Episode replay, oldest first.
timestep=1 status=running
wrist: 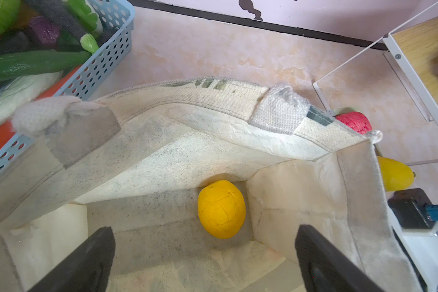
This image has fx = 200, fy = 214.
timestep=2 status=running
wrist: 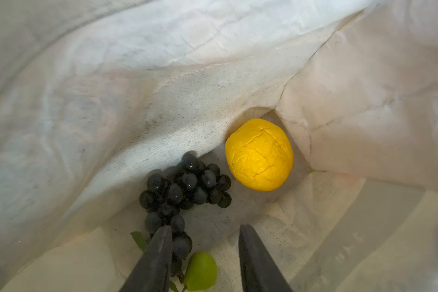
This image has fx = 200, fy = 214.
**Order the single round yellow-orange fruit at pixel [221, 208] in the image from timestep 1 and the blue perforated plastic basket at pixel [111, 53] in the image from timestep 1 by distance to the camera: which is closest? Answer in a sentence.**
The single round yellow-orange fruit is closest.

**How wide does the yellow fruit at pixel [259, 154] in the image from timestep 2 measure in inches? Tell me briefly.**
About 2.7 inches across.

